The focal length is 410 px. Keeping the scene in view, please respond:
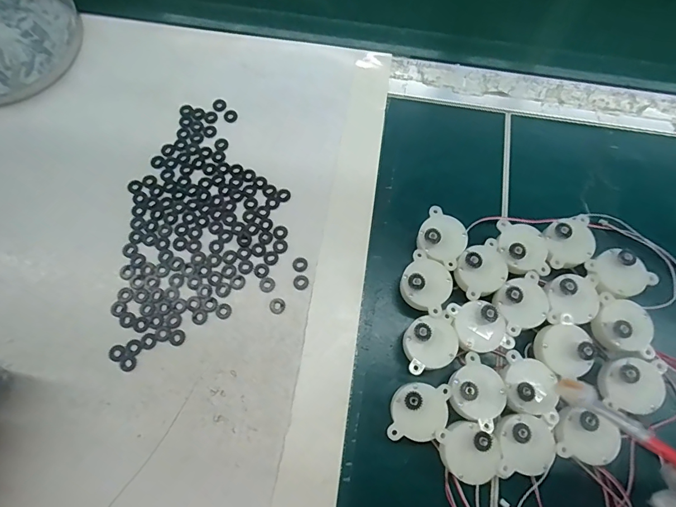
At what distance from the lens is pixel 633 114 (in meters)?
0.337

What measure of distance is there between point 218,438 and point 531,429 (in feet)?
0.621

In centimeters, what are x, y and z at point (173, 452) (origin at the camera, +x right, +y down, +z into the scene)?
(-10.3, 12.4, 25.5)

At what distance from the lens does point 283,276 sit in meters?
0.292

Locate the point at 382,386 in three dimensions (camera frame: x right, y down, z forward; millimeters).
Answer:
(29, 87, 270)

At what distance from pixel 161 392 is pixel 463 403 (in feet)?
0.624

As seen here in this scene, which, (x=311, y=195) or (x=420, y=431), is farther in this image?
(x=311, y=195)

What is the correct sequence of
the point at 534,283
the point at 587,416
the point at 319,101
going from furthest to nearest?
the point at 319,101 > the point at 534,283 > the point at 587,416

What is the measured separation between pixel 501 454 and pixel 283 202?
217 millimetres

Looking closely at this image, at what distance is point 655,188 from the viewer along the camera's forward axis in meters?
0.319

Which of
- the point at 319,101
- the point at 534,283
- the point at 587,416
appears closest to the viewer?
the point at 587,416

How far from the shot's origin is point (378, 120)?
33.3 centimetres

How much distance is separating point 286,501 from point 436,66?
34.6 centimetres

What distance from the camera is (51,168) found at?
333mm

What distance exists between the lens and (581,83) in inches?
13.60

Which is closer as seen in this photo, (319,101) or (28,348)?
(28,348)

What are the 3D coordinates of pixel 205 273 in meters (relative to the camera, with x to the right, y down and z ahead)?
(-0.094, 0.014, 0.291)

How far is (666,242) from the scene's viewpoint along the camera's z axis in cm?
30.4

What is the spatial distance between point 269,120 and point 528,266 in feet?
0.721

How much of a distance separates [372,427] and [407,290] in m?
0.091

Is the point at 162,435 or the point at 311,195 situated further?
the point at 311,195

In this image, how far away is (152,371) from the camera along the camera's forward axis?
270 mm

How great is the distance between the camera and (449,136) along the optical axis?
1.091 ft
